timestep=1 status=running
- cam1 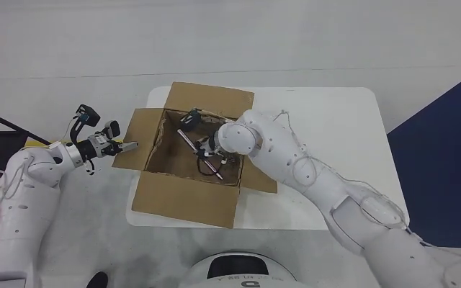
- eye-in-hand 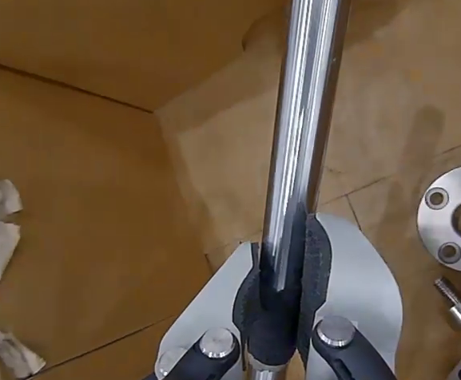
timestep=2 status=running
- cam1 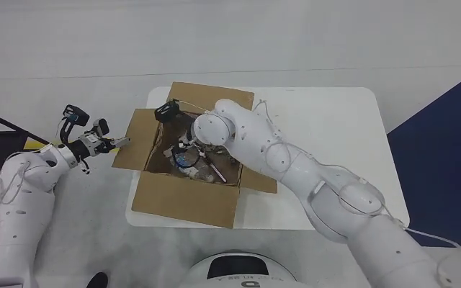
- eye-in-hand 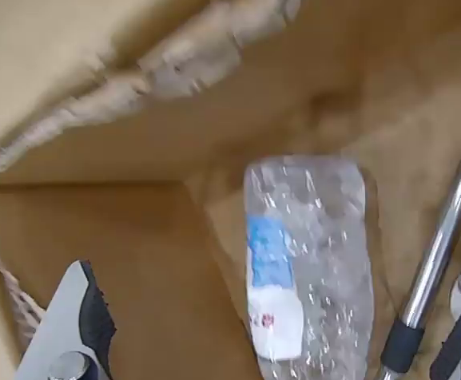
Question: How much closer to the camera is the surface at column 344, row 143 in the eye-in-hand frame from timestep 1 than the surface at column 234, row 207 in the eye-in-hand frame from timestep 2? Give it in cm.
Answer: 4.8 cm

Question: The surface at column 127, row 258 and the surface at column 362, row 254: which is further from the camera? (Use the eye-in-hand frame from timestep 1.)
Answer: The surface at column 127, row 258

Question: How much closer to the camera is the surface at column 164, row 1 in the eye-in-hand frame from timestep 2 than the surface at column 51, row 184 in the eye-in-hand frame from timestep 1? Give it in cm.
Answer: 7.7 cm

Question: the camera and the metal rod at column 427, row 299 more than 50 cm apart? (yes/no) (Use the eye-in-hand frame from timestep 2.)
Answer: No

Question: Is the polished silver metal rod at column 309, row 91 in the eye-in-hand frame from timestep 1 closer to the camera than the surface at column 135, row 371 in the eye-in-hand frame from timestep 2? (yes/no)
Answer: Yes

